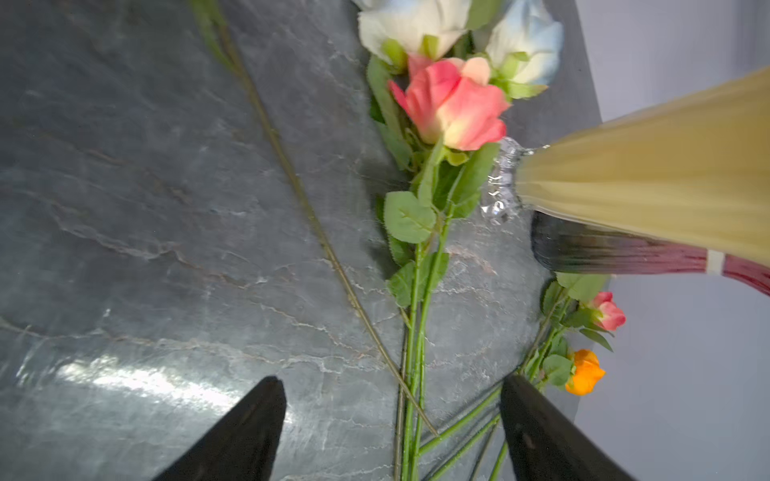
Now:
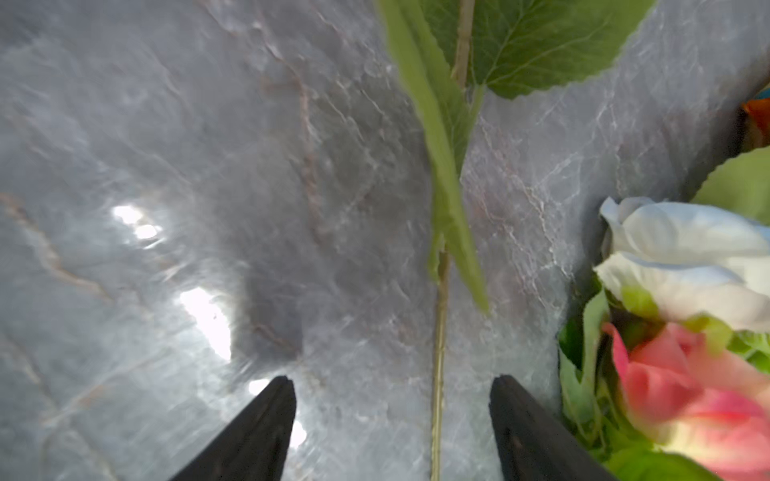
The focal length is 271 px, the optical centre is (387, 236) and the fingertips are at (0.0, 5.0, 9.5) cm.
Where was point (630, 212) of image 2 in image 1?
out of view
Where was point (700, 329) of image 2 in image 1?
[427, 49]
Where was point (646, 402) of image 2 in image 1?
[422, 114]
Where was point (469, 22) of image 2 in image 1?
out of view
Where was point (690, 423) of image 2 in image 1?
[443, 109]
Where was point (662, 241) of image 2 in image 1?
out of view
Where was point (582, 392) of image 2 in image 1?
[396, 140]
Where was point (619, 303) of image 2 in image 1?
[393, 67]
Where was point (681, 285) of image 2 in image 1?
[402, 17]
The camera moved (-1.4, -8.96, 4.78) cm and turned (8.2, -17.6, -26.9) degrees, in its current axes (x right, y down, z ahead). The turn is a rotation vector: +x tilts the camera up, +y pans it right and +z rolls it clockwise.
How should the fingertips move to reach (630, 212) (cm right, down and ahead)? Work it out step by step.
In image 1: out of view, so can't triangulate
Depth ≈ 13.5 cm
Right of the camera = (x - centre x) * depth / focal length = (630 - 387) * 13.5 / 271 = 12.1 cm
Down from the camera = (y - centre y) * depth / focal length = (212 - 236) * 13.5 / 271 = -1.2 cm
Offset = (right, down, depth) - fingertips = (12.1, -1.2, 13.5) - (0.0, 5.0, 9.5) = (12.1, -6.2, 4.0) cm
Between the fingers? no
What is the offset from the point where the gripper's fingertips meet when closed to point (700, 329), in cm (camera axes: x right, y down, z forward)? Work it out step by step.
In image 1: (427, 49)
Lens distortion: small, but non-square pixels can throw off triangulation
Depth ≈ 11.6 cm
Right of the camera ≈ 13.4 cm
Down from the camera ≈ 3.7 cm
Offset = (right, down, depth) - fingertips = (13.4, 3.7, 11.6) - (0.0, 5.0, 9.5) = (13.4, -1.3, 2.1) cm
Between the fingers? no
